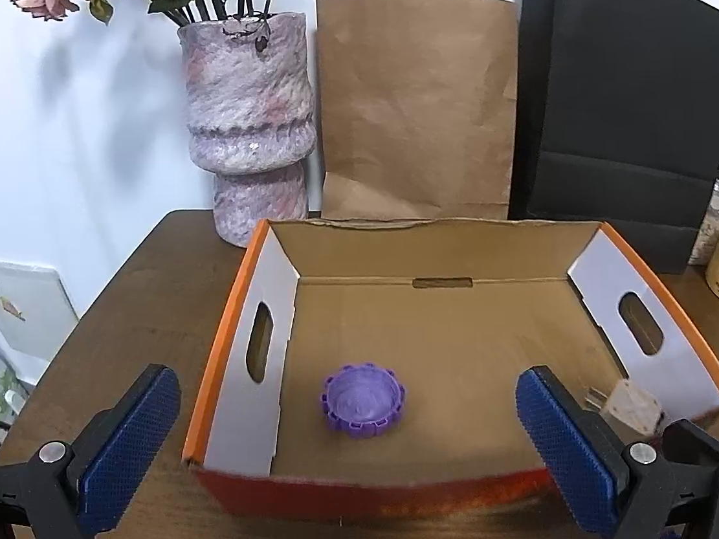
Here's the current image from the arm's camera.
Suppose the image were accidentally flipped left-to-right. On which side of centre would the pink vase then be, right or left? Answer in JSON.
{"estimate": "right"}
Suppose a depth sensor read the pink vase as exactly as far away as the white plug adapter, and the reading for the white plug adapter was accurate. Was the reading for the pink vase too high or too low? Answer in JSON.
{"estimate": "too low"}
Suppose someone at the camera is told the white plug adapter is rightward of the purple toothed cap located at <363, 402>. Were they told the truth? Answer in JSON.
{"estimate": "yes"}
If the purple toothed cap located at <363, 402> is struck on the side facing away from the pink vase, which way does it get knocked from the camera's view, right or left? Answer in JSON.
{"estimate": "left"}
